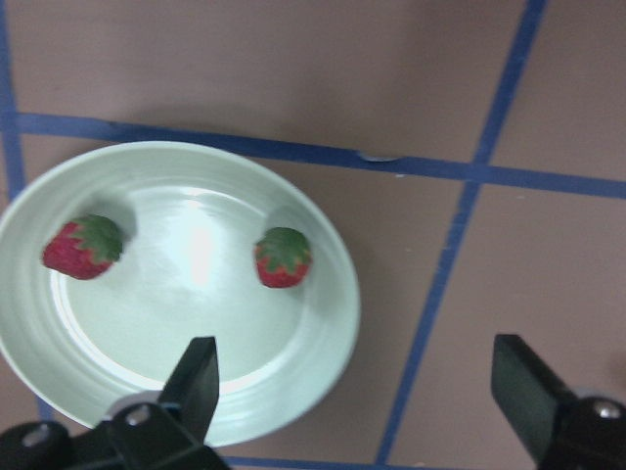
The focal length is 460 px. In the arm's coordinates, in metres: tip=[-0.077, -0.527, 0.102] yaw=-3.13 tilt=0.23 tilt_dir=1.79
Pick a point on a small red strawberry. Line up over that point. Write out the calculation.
Small red strawberry: at (83, 250)
Spot straight below the gripper: (339, 247)
Offset right in the picture ~ -0.122 m
Offset up in the picture ~ 0.006 m
Picture right, in the arm's axes = (cos(yaw), sin(yaw)) = (cos(-3.13), sin(-3.13)) = (-1.000, -0.012)
Picture up, in the arm's axes = (-sin(yaw), cos(yaw)) = (0.012, -1.000)
Move = offset right * picture right + offset up * picture up = -0.122 * (-1.000, -0.012) + 0.006 * (0.012, -1.000) = (0.122, -0.005) m
Goal = tip + move = (-0.077, -0.527) + (0.122, -0.005) = (0.045, -0.532) m
Length of the move = sqrt(0.122**2 + (-0.005)**2) = 0.122 m
Already lined up (within 0.02 m)? 0.122 >= 0.02, so no
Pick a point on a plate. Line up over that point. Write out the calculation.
Plate: at (94, 342)
Spot straight below the gripper: (339, 247)
Offset right in the picture ~ -0.145 m
Offset up in the picture ~ -0.068 m
Picture right, in the arm's axes = (cos(yaw), sin(yaw)) = (cos(-3.13), sin(-3.13)) = (-1.000, -0.012)
Picture up, in the arm's axes = (-sin(yaw), cos(yaw)) = (0.012, -1.000)
Move = offset right * picture right + offset up * picture up = -0.145 * (-1.000, -0.012) + (-0.068) * (0.012, -1.000) = (0.144, 0.070) m
Goal = tip + move = (-0.077, -0.527) + (0.144, 0.070) = (0.067, -0.457) m
Length of the move = sqrt(0.144**2 + 0.070**2) = 0.160 m
Already lined up (within 0.02 m)? 0.160 >= 0.02, so no
